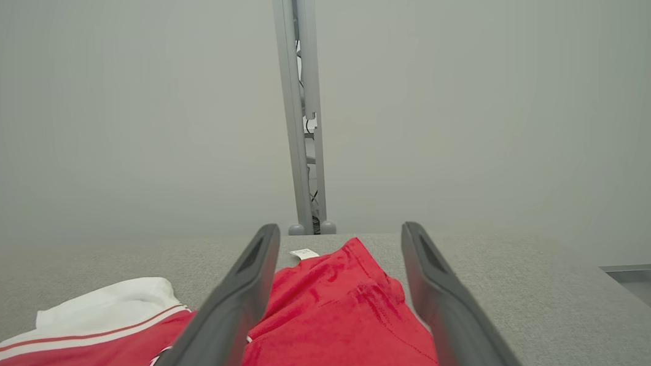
From where this photo was taken, how far away is the grey post at [303, 113]?
65.8cm
From where this photo was taken, how far away is the point at [627, 5]?
54.6cm
From where this photo was taken, how far away is the point at [253, 57]?
60.6cm
From where this photo was taken, how far away is the point at [348, 172]?
69.8cm
From where this photo was taken, how far away is the point at [116, 65]?
60.8cm
From where this photo was taken, how far away is the point at [415, 124]?
65.1cm
I wonder if the point at [408, 122] is further away from the camera than the point at [306, 311]. (Y/N)
Y
